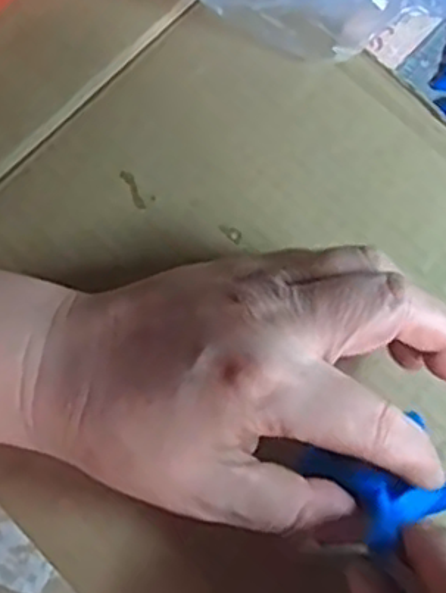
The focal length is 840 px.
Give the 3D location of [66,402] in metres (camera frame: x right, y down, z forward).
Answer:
(-0.047, 0.031, 0.261)

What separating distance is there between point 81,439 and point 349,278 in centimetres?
9.5

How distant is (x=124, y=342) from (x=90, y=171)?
0.304ft

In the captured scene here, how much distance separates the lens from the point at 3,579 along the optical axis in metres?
0.301

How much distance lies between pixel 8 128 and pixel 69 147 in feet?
0.084

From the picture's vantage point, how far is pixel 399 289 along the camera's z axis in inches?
9.93

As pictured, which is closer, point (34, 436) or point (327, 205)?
point (34, 436)

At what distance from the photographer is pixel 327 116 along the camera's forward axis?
0.332 m

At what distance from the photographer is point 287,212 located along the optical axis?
1.070ft

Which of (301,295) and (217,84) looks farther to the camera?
(217,84)

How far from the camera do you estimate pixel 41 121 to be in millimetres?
331

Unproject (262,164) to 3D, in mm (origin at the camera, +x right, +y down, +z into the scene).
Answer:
(16, -52, 328)

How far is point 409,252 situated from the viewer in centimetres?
32.3

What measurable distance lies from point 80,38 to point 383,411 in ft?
0.634

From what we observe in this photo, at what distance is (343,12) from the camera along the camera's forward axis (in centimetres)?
31.9

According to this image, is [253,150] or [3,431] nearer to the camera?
[3,431]

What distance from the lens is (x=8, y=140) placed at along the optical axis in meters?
0.328

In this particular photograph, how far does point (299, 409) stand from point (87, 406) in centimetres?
6.4

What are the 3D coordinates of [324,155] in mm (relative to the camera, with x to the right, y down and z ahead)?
(40, -56, 330)

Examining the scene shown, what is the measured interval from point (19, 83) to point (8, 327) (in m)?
0.114

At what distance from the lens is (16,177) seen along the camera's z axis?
12.92 inches
